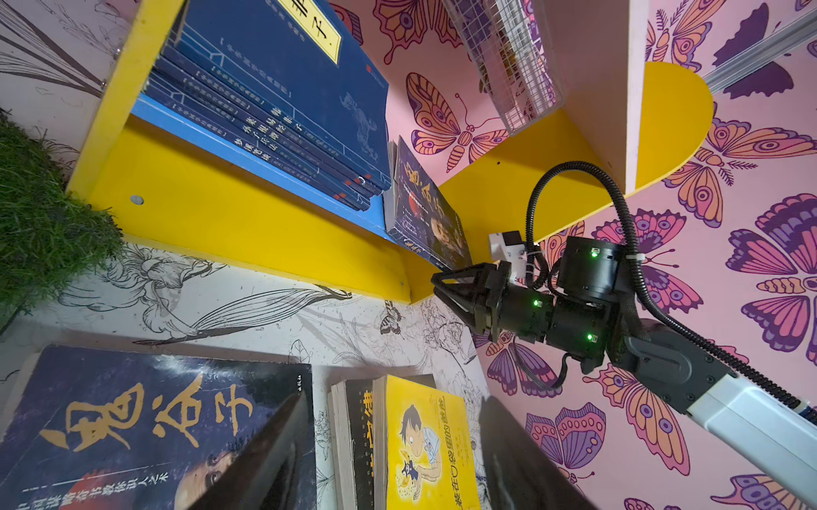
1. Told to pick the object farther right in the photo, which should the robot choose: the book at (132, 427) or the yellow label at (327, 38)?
the yellow label
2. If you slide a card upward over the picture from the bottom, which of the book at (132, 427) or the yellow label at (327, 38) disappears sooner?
the book
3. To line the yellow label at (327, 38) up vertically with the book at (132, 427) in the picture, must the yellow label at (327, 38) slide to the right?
no
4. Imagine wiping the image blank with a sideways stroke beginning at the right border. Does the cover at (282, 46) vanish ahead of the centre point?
no
